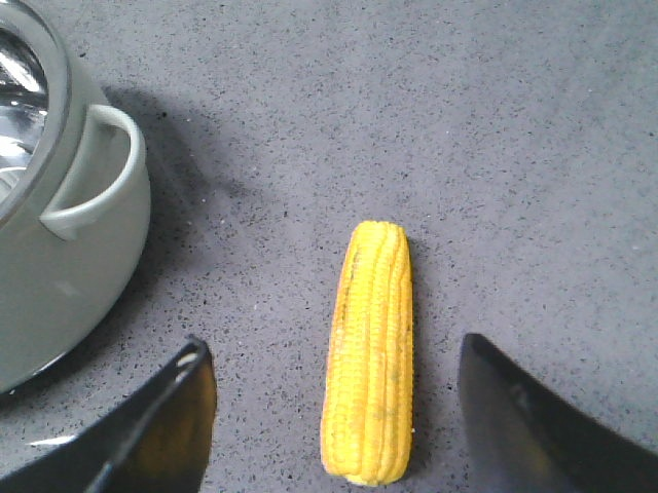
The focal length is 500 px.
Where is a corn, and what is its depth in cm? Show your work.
Location: (366, 413)
Edge pixels: (329, 352), (413, 354)
Span in the image = √((413 - 329)² + (354 - 352)²) = 84 px
Physical span ≈ 4.9 cm
Distance from the camera = focal length × physical span / span in the image = 500 × 4.9 / 84 = 29.2 cm
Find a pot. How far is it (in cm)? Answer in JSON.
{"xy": [74, 179], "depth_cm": 25.7}
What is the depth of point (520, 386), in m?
0.089
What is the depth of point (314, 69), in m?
0.455
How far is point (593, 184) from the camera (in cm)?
38.4
